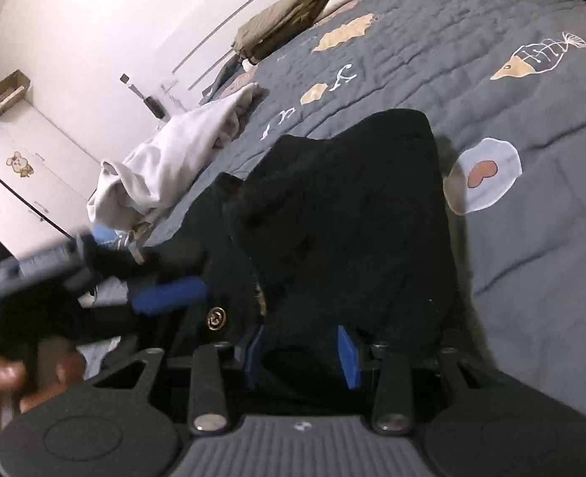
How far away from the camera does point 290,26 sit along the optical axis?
1.131 m

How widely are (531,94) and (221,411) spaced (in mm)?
286

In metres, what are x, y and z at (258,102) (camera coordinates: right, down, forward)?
(-0.086, -0.329, 0.705)

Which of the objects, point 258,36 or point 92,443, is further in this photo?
point 258,36

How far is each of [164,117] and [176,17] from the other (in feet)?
2.395

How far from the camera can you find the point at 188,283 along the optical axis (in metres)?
0.219

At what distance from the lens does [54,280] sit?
12.3 cm

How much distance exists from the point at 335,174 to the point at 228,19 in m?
1.701

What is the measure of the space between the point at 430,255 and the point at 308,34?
1171 millimetres

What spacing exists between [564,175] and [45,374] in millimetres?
331

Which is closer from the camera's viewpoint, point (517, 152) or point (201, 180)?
point (517, 152)

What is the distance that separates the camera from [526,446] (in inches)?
1.45

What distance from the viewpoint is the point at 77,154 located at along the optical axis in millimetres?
2027

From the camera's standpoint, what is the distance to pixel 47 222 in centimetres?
164.1

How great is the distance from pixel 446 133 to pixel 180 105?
203.6cm

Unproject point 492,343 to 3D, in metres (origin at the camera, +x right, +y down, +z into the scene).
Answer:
(0.098, 0.050, 0.124)

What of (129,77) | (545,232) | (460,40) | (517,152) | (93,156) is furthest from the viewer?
(93,156)

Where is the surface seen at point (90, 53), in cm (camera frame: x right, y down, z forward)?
(-138.4, -128.8, 151.7)

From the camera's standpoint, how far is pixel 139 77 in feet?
5.577

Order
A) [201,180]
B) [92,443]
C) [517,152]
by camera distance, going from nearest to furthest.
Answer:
[92,443] < [517,152] < [201,180]

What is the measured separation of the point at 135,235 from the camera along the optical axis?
2.441ft

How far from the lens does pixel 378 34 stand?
0.502 metres

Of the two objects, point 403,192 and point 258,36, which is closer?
point 403,192
